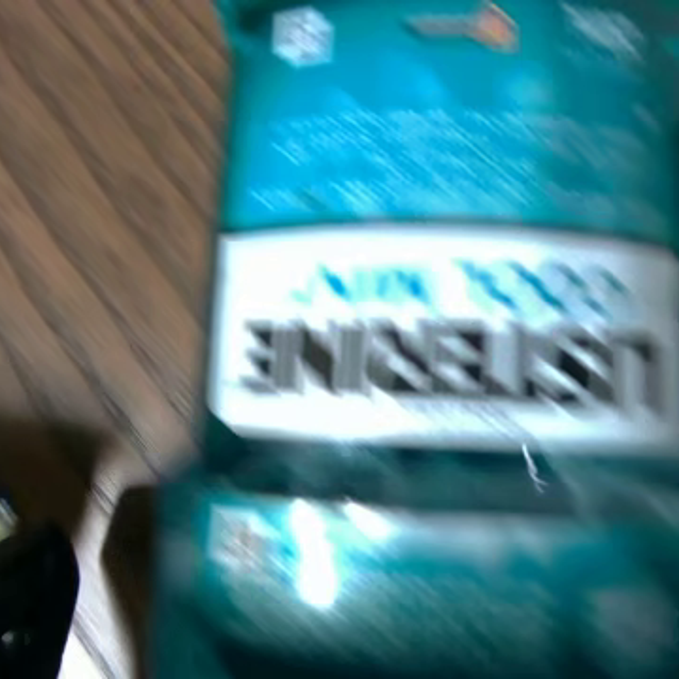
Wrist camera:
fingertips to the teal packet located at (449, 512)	3.1 centimetres.
